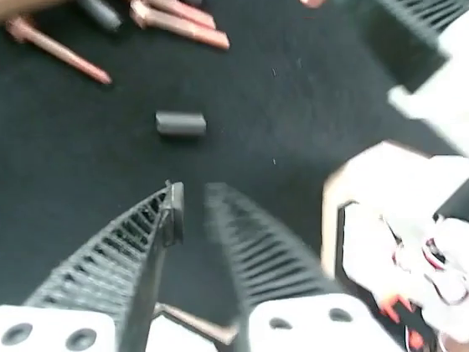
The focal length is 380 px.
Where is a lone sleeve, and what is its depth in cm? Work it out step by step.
Position in the image: (181, 123)
Edges: (155, 123), (206, 125)
Span in pixels = √((206 - 155)² + (125 - 123)²) = 51 px
Actual span ≈ 3.9 cm
Depth = focal length × actual span / span in pixels = 380 × 3.9 / 51 = 29.1 cm
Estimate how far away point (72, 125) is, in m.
0.281
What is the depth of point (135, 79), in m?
0.291
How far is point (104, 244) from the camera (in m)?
0.097
